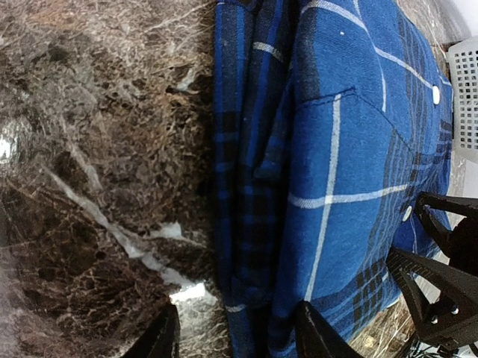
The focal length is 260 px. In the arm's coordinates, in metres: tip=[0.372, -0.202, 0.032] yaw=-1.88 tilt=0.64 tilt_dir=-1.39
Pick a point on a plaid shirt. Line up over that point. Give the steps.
Plaid shirt: pixel (329, 118)
Spot straight below the gripper: (224, 302)
Offset right in the picture ~ 0.020 m
Offset up in the picture ~ 0.073 m
Picture right, in the arm's axes = (cos(yaw), sin(yaw)) = (cos(-1.88), sin(-1.88)) = (-0.304, -0.953)
Picture up, in the arm's axes = (-sin(yaw), cos(yaw)) = (0.953, -0.304)
Move = offset right * picture right + offset up * picture up = 0.020 * (-0.304, -0.953) + 0.073 * (0.953, -0.304) = (0.063, -0.041) m
Target = tip + move = (0.372, -0.202) + (0.063, -0.041) = (0.435, -0.243) m
Distance to move = sqrt(0.063**2 + (-0.041)**2) = 0.075 m
Already lined up (within 0.02 m)? 0.075 >= 0.02, so no
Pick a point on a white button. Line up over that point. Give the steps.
White button: pixel (408, 214)
Spot straight below the gripper: (224, 302)
Offset right in the picture ~ 0.167 m
Offset up in the picture ~ 0.010 m
Picture right, in the arm's axes = (cos(yaw), sin(yaw)) = (cos(-1.88), sin(-1.88)) = (-0.304, -0.953)
Picture up, in the arm's axes = (-sin(yaw), cos(yaw)) = (0.953, -0.304)
Move = offset right * picture right + offset up * picture up = 0.167 * (-0.304, -0.953) + 0.010 * (0.953, -0.304) = (-0.041, -0.162) m
Target = tip + move = (0.372, -0.202) + (-0.041, -0.162) = (0.331, -0.364) m
Distance to move = sqrt((-0.041)**2 + (-0.162)**2) = 0.167 m
Already lined up (within 0.02 m)? 0.167 >= 0.02, so no
